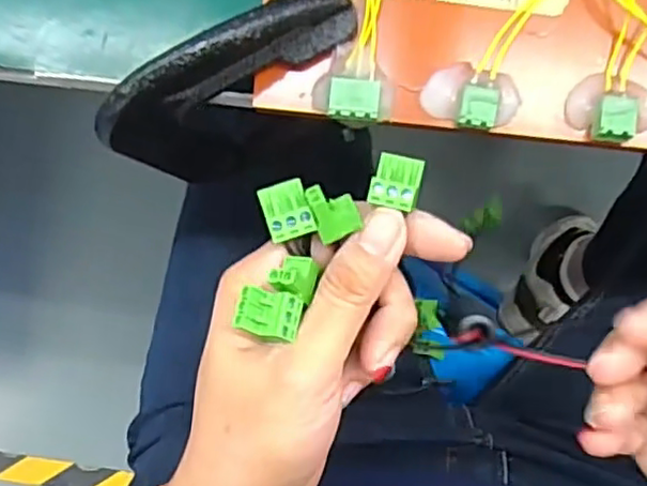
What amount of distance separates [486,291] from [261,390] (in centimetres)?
62.6

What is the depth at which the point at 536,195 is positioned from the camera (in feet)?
3.088

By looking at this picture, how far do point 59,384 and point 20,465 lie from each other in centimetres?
13.9

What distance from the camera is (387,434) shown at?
38.5cm

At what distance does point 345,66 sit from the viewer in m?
0.244

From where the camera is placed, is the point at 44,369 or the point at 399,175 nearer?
the point at 399,175

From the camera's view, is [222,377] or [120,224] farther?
[120,224]

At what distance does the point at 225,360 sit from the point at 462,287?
596 millimetres

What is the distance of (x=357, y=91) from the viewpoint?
0.795ft

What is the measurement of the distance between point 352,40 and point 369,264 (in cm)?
7.8

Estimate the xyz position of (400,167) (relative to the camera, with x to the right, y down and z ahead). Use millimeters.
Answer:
(27, -25, 242)

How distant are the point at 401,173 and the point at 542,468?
22.2cm

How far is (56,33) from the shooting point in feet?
0.883

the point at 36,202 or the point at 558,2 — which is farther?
the point at 36,202

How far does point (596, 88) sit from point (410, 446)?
21.6 centimetres

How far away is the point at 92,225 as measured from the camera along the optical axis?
1.066 metres

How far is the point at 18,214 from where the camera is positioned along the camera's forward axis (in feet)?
3.356

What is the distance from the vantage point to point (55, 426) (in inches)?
42.89

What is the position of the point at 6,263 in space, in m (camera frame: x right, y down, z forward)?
(-0.477, 0.034, 1.040)

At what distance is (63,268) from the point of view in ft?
3.492

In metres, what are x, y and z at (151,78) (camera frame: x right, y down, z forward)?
(-0.055, -0.051, 0.226)
